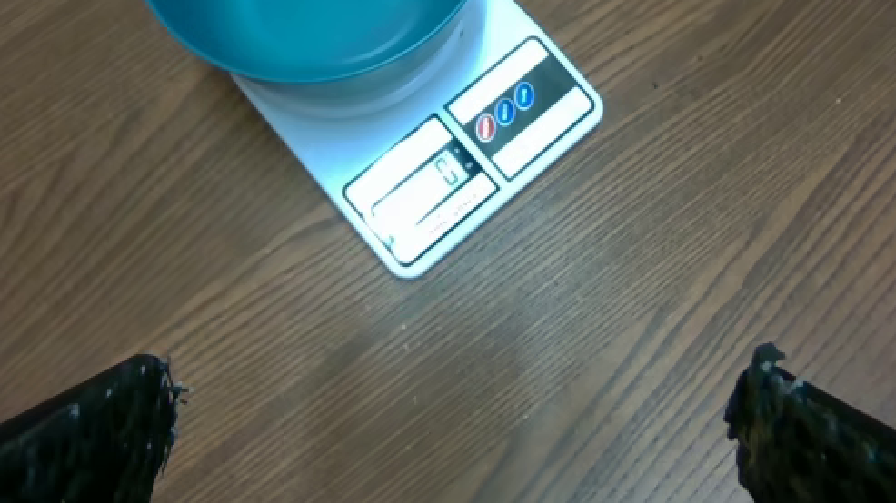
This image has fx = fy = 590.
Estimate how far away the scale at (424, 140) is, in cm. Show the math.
Actual size ≈ 15.3 cm
Edges: (319, 183), (524, 12)
Size in the image = sqrt((524 - 319)^2 + (183 - 12)^2) = 267 px
Distance = focal length * actual size / size in the image = 590 * 15.3 / 267 = 33.8 cm
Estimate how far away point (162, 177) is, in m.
0.349
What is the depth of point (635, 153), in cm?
34.7
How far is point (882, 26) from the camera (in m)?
0.363
